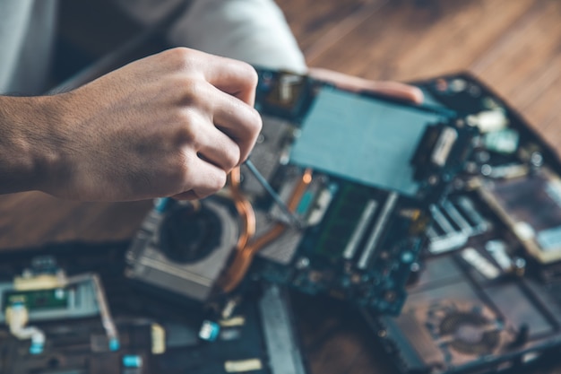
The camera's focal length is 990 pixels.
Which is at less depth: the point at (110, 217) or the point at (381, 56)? The point at (110, 217)
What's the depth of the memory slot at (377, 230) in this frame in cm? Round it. 68 cm
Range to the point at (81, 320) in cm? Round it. 66 cm
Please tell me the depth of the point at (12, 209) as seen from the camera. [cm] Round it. 74 cm
